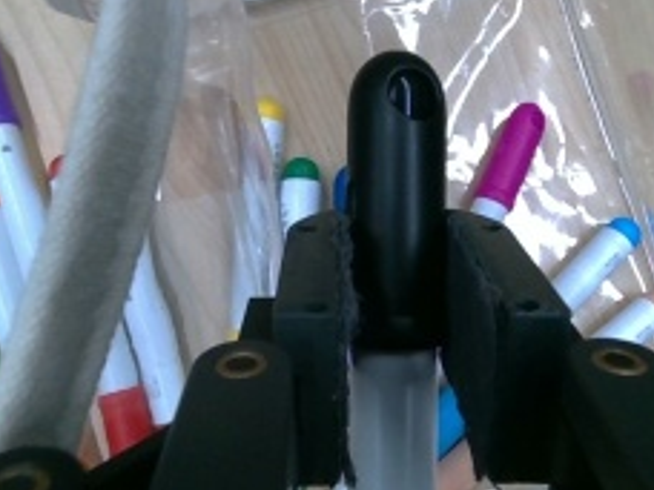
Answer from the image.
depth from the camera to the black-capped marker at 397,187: 9.2cm.
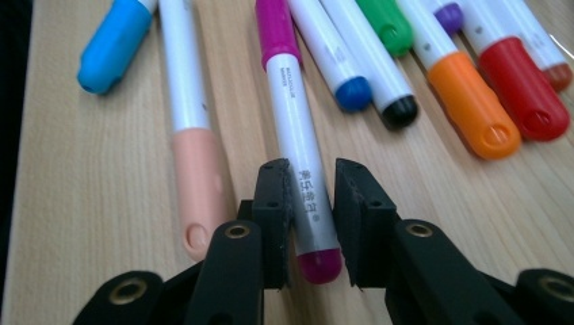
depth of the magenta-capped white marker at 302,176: 9.3cm.
